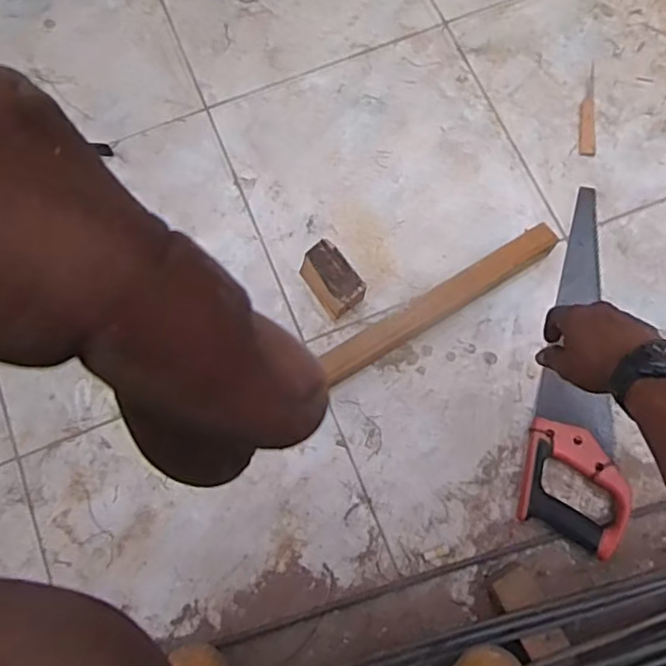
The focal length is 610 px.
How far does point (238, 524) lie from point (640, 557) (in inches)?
18.86

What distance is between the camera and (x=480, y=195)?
86.2 cm

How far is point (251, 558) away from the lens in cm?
73.0

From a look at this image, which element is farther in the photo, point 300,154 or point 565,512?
point 300,154

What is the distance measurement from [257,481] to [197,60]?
24.63 inches

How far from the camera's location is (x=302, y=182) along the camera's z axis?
2.845 feet

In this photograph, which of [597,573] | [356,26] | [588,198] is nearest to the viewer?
[597,573]

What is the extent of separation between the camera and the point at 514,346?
0.798 metres

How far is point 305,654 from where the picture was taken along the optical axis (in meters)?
0.701

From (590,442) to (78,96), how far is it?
2.799ft

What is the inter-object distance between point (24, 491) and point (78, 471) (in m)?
0.070

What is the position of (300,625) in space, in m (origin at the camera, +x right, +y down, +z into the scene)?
(-0.038, 0.341, 0.710)

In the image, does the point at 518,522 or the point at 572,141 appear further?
the point at 572,141

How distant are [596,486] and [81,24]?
0.996 meters

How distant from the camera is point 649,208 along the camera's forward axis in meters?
0.844

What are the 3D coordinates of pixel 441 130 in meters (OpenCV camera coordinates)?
(0.159, -0.296, 0.888)

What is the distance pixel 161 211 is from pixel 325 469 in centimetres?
41.9

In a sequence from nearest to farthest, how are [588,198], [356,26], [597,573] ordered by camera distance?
[597,573], [588,198], [356,26]

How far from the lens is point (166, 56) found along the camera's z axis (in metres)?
0.917

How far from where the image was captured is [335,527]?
2.429 ft

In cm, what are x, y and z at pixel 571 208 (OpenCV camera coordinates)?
(33.3, -17.4, 84.9)

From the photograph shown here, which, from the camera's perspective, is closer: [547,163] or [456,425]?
[456,425]

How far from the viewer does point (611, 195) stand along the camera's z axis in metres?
0.848
